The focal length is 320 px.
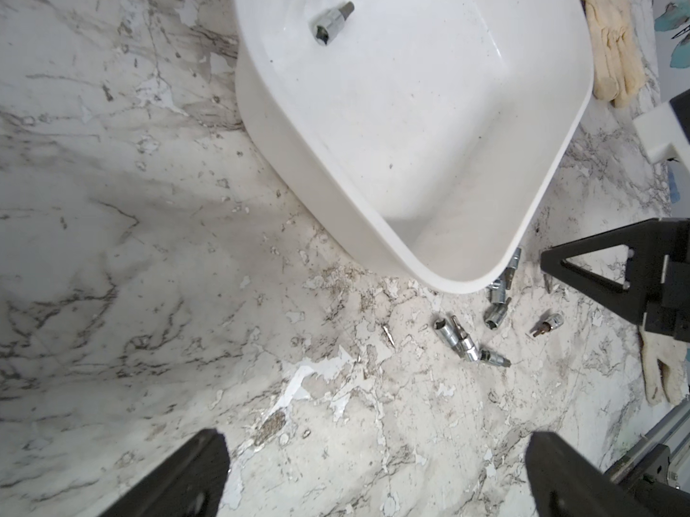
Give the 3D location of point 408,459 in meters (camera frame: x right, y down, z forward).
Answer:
(0.041, 0.119, 0.197)

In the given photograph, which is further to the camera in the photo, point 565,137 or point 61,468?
point 565,137

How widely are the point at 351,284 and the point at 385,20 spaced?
0.162 m

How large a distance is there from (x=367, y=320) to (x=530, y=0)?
26.6 cm

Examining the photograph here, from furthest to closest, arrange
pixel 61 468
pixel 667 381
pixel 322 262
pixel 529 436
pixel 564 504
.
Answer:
1. pixel 667 381
2. pixel 529 436
3. pixel 322 262
4. pixel 61 468
5. pixel 564 504

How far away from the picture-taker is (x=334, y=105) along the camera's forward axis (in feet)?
0.618

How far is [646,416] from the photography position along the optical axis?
1.224 ft

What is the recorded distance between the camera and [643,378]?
377 millimetres

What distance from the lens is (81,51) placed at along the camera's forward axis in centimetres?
13.9

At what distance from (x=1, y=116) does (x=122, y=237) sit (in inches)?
2.05

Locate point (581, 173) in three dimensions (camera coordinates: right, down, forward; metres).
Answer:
(0.261, -0.087, 0.331)

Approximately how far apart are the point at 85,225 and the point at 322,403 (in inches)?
5.09

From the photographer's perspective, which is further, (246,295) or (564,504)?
(246,295)

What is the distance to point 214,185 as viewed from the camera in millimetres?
157

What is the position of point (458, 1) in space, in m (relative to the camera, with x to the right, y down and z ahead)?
(0.090, -0.189, 0.247)

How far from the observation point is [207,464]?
0.091 meters

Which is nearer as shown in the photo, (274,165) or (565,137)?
(274,165)

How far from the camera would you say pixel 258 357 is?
0.161 metres

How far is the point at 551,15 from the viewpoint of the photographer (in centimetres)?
24.1

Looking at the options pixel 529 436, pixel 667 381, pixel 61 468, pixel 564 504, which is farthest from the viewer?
pixel 667 381

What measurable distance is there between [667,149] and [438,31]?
168 mm

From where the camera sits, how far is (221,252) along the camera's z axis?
6.16 inches

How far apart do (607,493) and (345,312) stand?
13.5 centimetres
